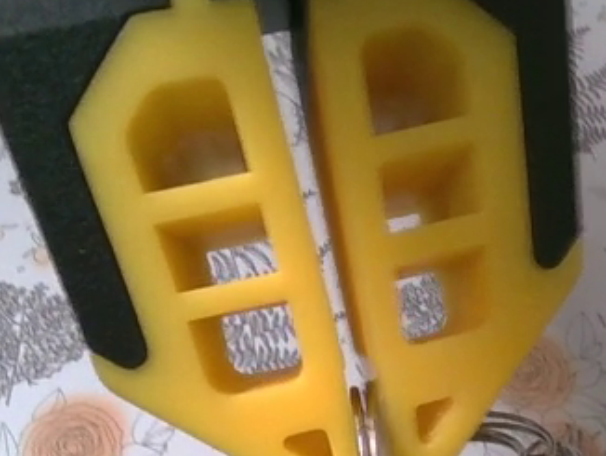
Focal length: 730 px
Is the spot at pixel (54, 443) nearer the camera than the spot at pixel (84, 77) is? Return a boolean.
=> false
Tell me the distance from the viewpoint to the spot at pixel (290, 183). Tell me briefly.
=> 7.6 cm, roughly.
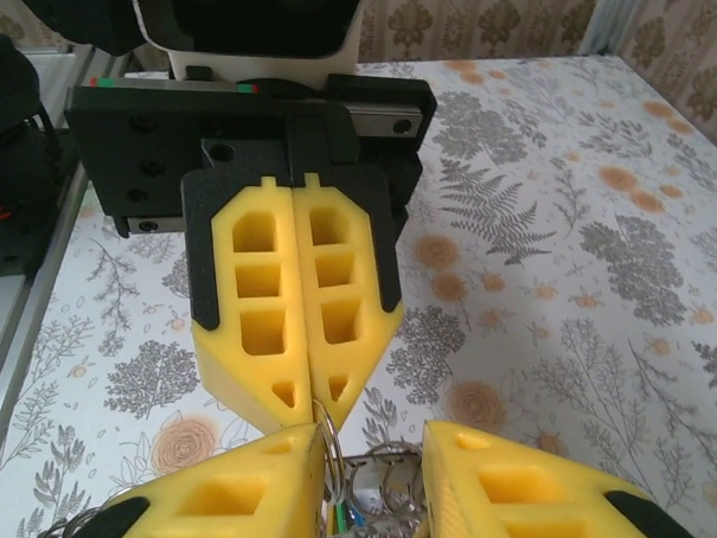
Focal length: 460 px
Is the spot at pixel (289, 412) nearer the camera than the spot at pixel (311, 511) is? Return a boolean.
=> false
Tell me the distance from the viewpoint to the spot at pixel (103, 249). Tell me briefly.
=> 40.4 cm, roughly.
